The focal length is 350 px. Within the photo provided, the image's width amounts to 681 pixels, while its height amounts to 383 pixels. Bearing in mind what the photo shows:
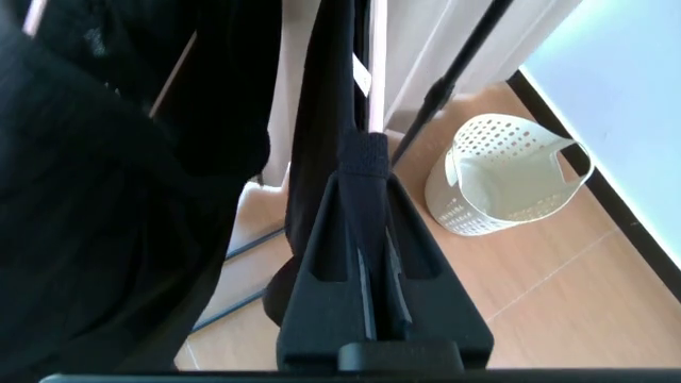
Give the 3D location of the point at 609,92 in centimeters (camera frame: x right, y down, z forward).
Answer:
(97.4, -35.8, 120.8)

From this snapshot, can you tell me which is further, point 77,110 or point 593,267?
point 593,267

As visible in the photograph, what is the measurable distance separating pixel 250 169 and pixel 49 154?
5.46 inches

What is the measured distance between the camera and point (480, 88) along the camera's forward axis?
148.5cm

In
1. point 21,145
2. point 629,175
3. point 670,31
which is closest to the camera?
point 21,145

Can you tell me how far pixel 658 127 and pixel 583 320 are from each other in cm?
72.2

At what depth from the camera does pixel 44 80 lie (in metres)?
0.164

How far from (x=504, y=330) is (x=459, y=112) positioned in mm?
900

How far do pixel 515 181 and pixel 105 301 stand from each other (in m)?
1.337

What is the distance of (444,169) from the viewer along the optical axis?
45.37 inches

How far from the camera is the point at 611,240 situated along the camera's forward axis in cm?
137.7

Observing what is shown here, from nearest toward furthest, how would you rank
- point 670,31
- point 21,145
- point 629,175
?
point 21,145 < point 670,31 < point 629,175

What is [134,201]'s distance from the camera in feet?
0.779

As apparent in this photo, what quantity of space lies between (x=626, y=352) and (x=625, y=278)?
277 millimetres

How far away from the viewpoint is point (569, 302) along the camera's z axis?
4.176ft

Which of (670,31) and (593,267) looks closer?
(670,31)

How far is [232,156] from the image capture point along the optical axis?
0.959ft

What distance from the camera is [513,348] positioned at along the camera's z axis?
1199 mm

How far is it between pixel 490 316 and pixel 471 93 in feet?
3.055

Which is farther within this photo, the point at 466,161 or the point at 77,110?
the point at 466,161

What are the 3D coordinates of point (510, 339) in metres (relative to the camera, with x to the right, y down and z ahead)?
(0.617, 0.527, 1.208)

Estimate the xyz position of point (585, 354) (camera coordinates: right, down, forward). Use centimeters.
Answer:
(89.3, 58.5, 121.1)

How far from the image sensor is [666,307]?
1.294 metres
